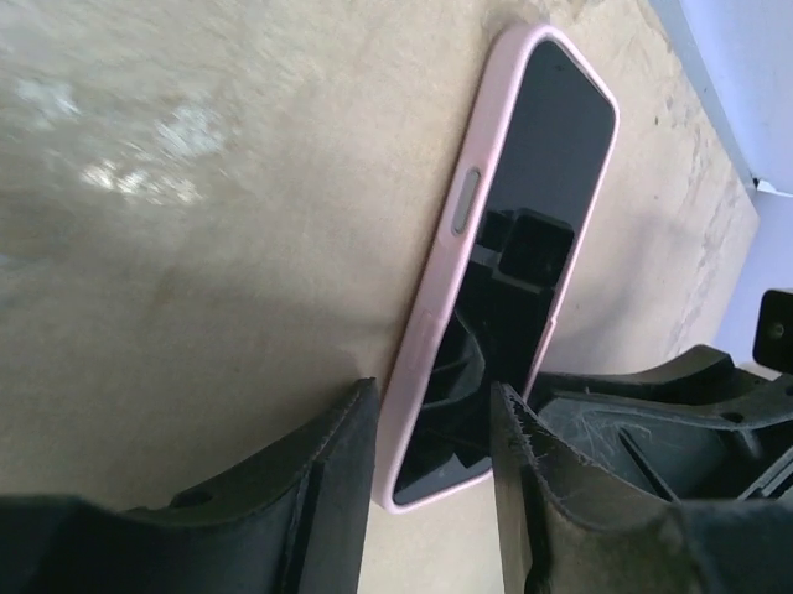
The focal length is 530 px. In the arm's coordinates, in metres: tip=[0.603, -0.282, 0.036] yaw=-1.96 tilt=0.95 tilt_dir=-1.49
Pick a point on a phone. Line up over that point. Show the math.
Phone: at (543, 126)
Spot straight below the gripper: (421, 383)
Gap right in the image ≈ 0.051 m
Gap up in the image ≈ 0.064 m
Image right, in the arm's axes = (cos(yaw), sin(yaw)) = (cos(-1.96), sin(-1.96)) = (-0.379, -0.925)
Image up, in the arm's axes = (-sin(yaw), cos(yaw)) = (0.925, -0.379)
Move = gap right · image right + gap up · image up = 0.051 · (-0.379, -0.925) + 0.064 · (0.925, -0.379) = (0.040, -0.071) m
New position = tip + move = (0.603, -0.282) + (0.040, -0.071) = (0.643, -0.353) m
Distance to move = √(0.040² + (-0.071)²) = 0.081 m
Lined up before the move (within 0.02 m)? 0.081 ≥ 0.02, so no
